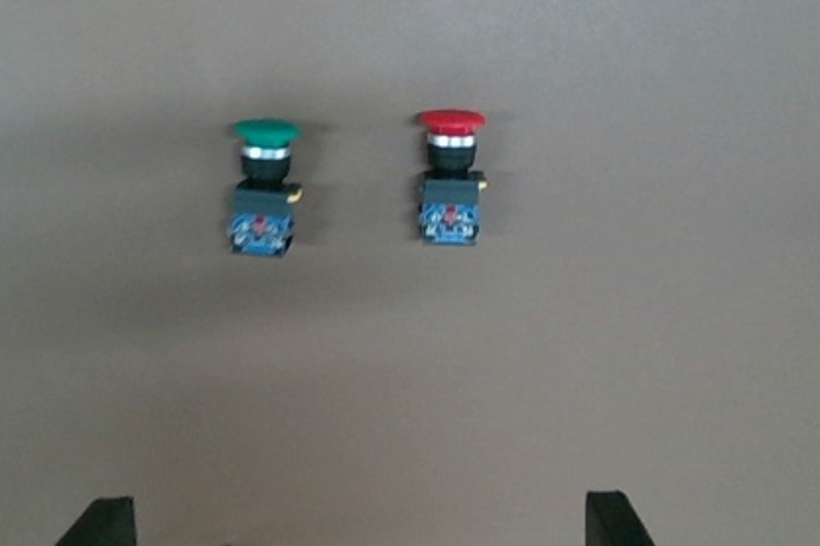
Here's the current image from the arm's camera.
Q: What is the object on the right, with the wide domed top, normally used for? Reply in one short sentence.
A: It is a push-button switch, normally pressed by hand to control a machine or circuit.
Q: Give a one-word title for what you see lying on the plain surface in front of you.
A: Buttons
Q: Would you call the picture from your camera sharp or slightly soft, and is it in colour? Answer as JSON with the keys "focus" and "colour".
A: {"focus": "slightly soft", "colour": true}
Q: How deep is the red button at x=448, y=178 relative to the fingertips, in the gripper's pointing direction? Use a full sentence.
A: In the gripper's forward direction, the gap from the tips to the red button at x=448, y=178 measures 11.8 inches.
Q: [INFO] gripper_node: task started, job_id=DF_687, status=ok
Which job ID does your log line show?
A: DF_687
